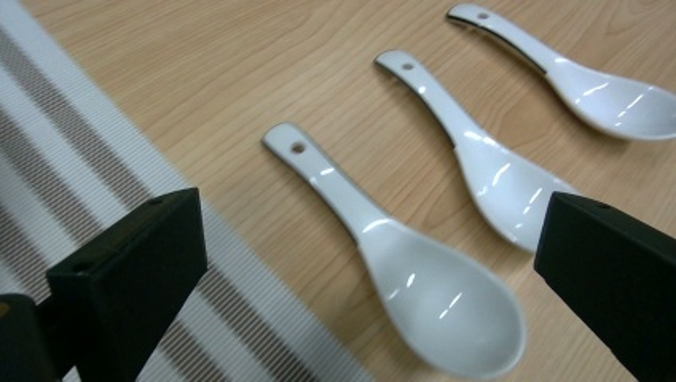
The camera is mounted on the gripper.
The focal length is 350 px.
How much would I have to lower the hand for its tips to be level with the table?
4.1 centimeters.
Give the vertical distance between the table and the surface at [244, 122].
0.0 centimeters.
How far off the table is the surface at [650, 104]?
1.7 centimeters.
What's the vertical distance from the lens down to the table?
14.6 centimeters.
